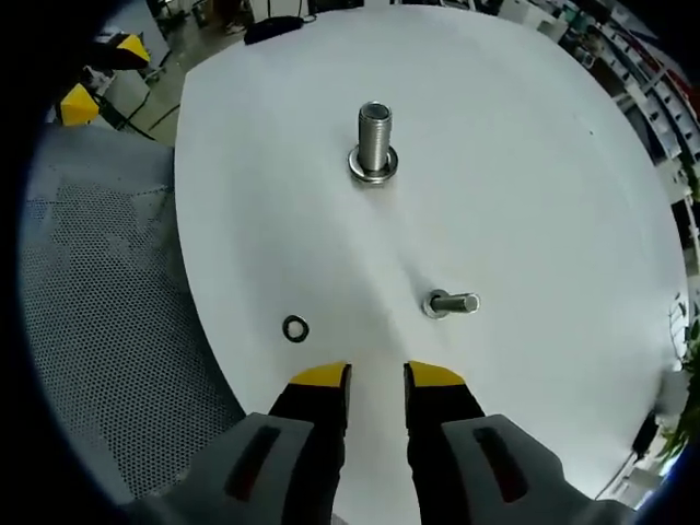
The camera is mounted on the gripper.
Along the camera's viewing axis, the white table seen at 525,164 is 18.3 cm out.
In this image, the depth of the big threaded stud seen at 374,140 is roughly 12.4 cm.
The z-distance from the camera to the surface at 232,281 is 15.7 cm.
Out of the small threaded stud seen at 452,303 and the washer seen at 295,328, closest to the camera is the small threaded stud.
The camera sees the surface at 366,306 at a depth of 15.6 cm.
